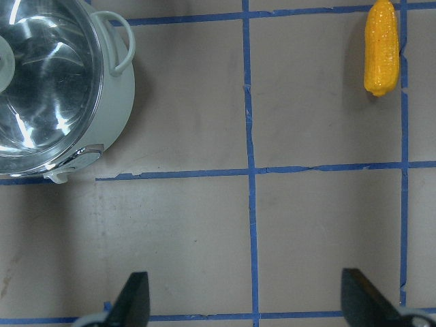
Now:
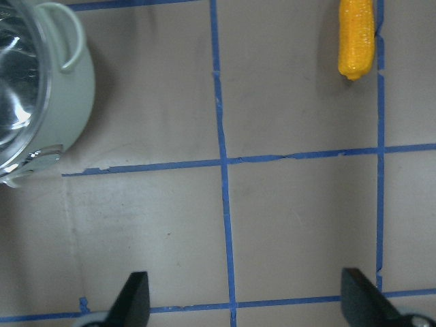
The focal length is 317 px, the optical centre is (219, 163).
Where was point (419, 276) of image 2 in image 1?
out of view
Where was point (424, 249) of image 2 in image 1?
out of view
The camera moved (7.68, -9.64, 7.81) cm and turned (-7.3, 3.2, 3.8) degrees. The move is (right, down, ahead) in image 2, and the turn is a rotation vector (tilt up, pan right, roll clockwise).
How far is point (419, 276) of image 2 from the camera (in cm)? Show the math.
Match in image 1: out of view, so can't triangulate
Depth ~ 45.7 cm
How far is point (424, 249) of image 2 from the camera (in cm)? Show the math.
Match in image 1: out of view, so can't triangulate
Depth ~ 44.9 cm
